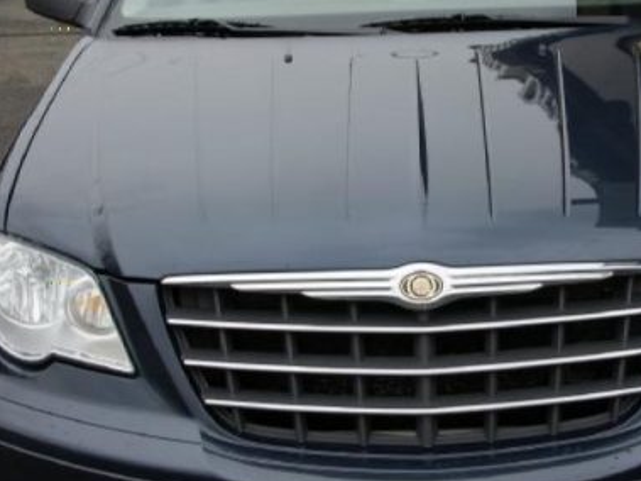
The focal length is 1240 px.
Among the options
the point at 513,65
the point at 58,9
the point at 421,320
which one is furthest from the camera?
the point at 58,9

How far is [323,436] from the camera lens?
2334 millimetres

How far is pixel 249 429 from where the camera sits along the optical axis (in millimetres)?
2351

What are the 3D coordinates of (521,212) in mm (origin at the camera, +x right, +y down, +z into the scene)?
(383, -53, 2345)

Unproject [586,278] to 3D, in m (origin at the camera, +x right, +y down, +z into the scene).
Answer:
(0.49, 0.07, 2.26)

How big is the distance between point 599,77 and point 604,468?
1.03 m

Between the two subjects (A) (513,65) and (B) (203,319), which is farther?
(A) (513,65)

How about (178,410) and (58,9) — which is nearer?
(178,410)

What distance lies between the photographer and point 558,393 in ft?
7.53

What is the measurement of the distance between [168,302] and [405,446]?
520 millimetres

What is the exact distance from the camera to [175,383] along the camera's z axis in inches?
92.8

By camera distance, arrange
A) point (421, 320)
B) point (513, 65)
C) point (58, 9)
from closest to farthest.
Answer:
point (421, 320)
point (513, 65)
point (58, 9)

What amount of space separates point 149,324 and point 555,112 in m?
1.00

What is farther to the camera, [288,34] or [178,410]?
[288,34]

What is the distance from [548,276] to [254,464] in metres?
0.64

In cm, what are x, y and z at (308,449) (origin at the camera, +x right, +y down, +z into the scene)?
(-2, 39, 232)

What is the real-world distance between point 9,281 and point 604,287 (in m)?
1.18

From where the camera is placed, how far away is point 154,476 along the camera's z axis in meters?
2.30

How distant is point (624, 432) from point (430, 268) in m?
0.47

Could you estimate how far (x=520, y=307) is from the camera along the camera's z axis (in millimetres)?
2288

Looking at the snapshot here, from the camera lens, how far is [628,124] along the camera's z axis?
8.65 ft

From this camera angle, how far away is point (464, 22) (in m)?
3.28

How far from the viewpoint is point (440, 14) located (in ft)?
11.0
